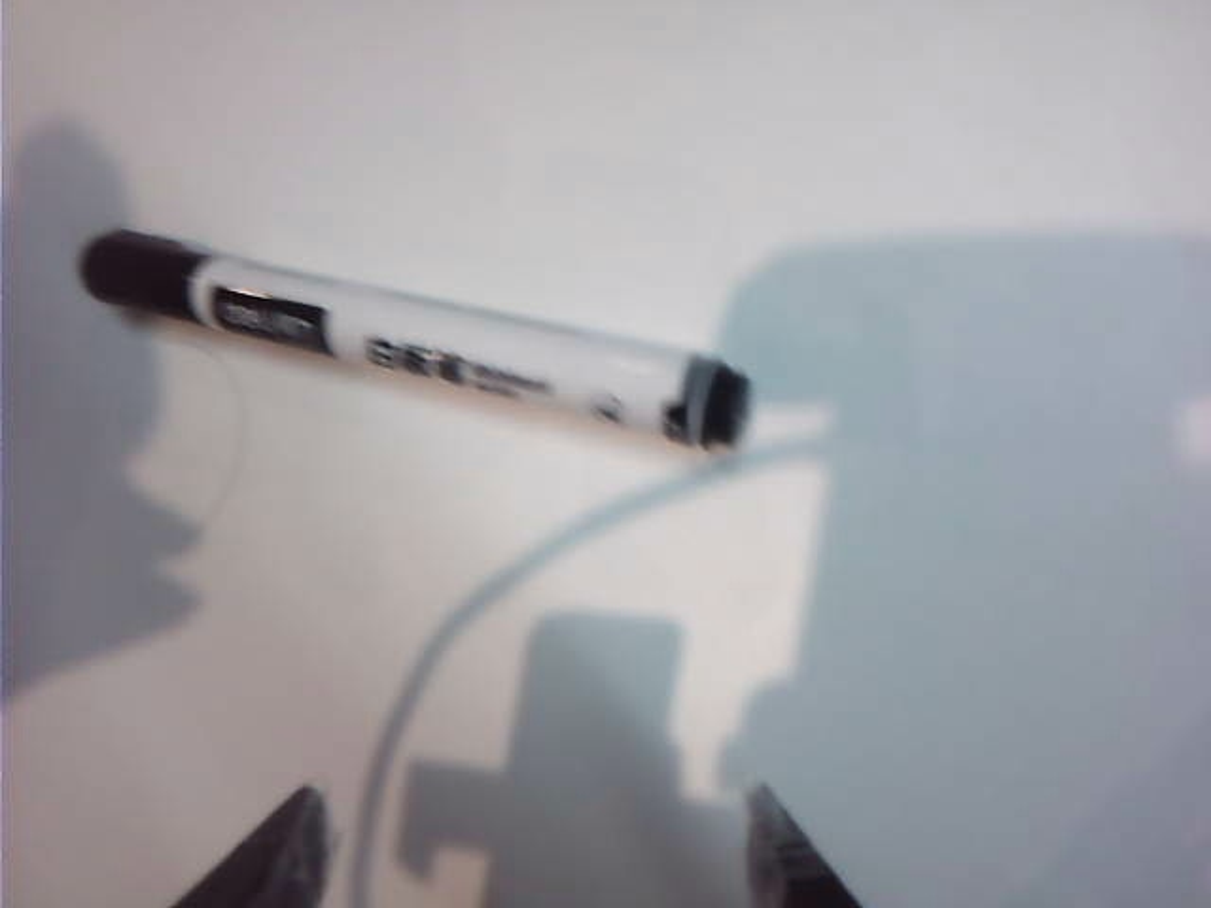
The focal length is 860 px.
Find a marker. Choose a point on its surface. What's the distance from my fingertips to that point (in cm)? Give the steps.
Where the fingertips would meet: at (535, 786), depth ≈ 9.6 cm
Marker: at (646, 386), depth ≈ 14.4 cm
Forward = object depth - fingertip depth = 14.4 - 9.6 = 4.8 cm
Right of the fingertips ≈ 1.4 cm
Down from the fingertips ≈ -4.8 cm
Distance = sqrt(forward^2 + right^2 + down^2) = sqrt(4.8^2 + 1.4^2 + (-4.8)^2) = 6.9 cm
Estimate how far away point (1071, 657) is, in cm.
13.4
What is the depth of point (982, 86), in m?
0.14
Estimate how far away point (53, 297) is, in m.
0.20
